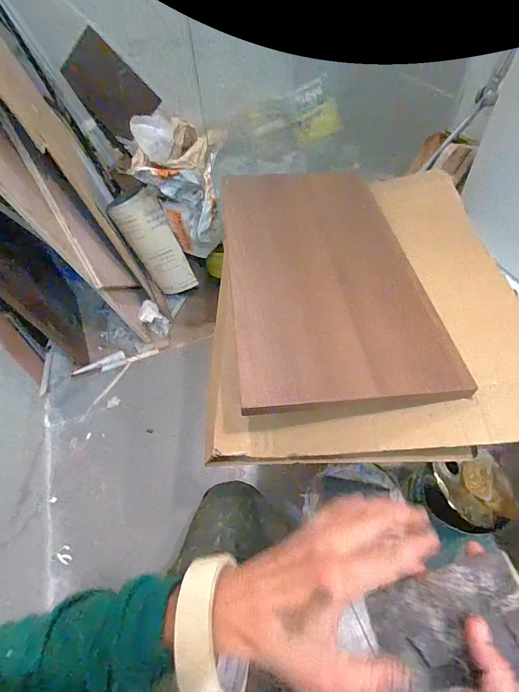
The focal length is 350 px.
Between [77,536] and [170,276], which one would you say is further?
[170,276]

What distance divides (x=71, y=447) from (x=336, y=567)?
0.935m

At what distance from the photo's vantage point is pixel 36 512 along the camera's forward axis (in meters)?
0.826

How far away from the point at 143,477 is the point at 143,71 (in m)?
1.504

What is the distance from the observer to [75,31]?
47.77 inches

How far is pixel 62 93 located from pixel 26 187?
0.655 metres

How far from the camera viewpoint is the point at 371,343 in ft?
1.424

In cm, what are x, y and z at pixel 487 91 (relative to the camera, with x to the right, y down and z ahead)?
(47.3, -52.7, 73.4)

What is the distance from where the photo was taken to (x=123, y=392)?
3.494ft

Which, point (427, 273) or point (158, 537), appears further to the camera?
point (158, 537)

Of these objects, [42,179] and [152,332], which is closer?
[42,179]

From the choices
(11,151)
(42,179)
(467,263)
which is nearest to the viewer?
(467,263)

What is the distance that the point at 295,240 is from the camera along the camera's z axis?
0.555 metres

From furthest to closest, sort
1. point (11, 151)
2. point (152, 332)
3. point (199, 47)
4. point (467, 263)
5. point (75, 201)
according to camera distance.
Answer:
point (199, 47) → point (152, 332) → point (75, 201) → point (11, 151) → point (467, 263)

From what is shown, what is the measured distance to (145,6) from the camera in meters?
1.280

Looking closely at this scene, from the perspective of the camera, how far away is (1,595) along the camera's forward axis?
65.3cm

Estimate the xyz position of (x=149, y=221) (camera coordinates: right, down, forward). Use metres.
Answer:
(-0.341, -0.386, 1.093)

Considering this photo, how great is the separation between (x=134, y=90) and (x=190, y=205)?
0.751 meters

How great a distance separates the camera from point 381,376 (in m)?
0.402

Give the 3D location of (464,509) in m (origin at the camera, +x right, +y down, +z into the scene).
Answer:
(0.352, 0.280, 0.606)

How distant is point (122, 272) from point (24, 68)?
71.4cm

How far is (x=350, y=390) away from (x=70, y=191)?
38.35 inches

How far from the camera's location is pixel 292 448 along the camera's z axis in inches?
17.13
